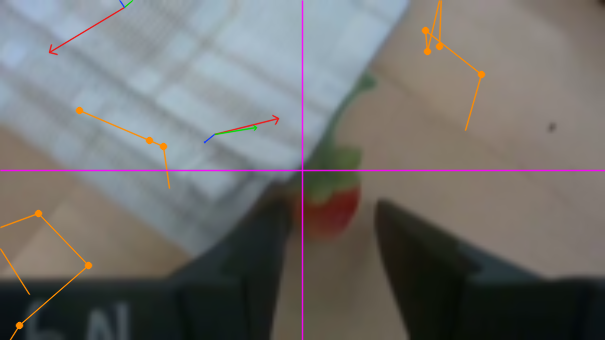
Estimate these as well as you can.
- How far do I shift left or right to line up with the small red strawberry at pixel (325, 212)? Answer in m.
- left 0.002 metres
